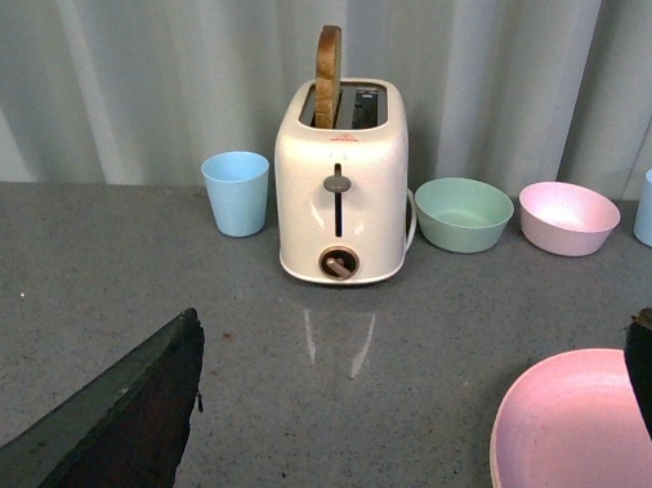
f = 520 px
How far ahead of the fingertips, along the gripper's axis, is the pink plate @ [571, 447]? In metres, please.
0.170 m
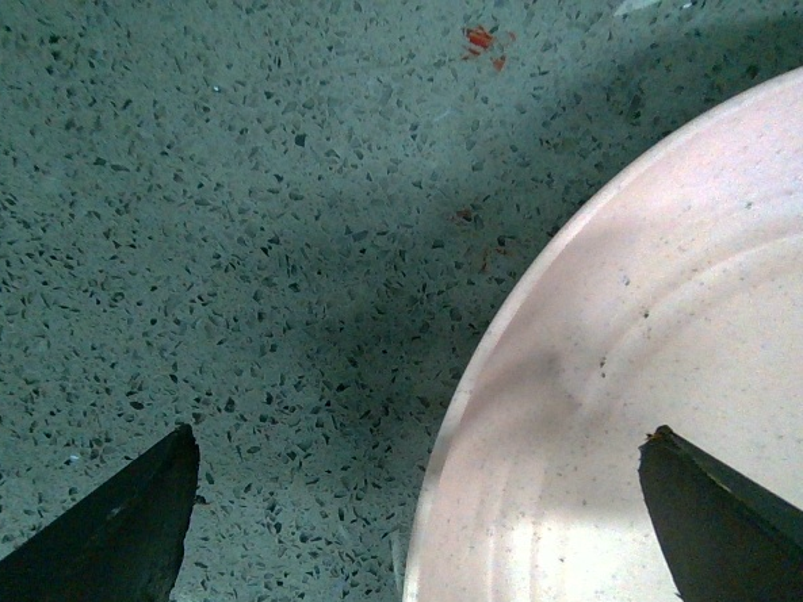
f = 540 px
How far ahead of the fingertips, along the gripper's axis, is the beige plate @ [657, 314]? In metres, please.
0.030 m
